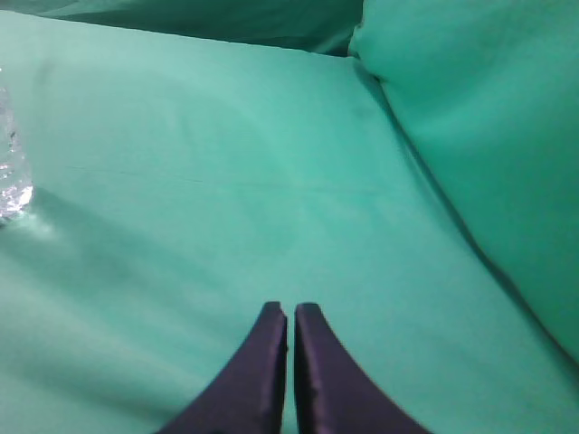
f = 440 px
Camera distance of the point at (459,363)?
approximately 27.0 centimetres
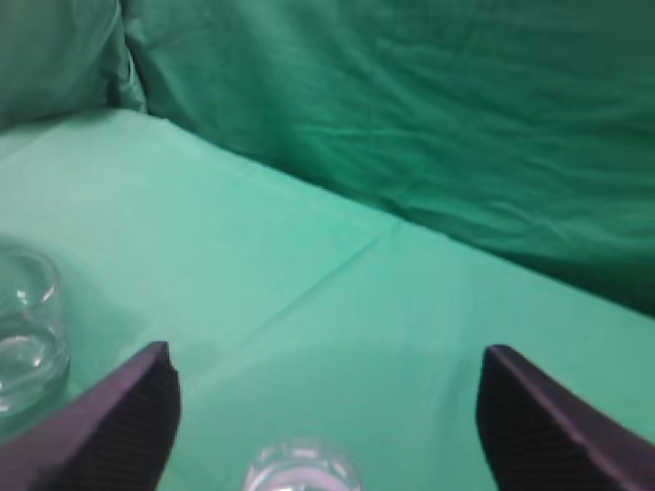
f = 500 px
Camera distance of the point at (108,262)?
approximately 47.1 centimetres
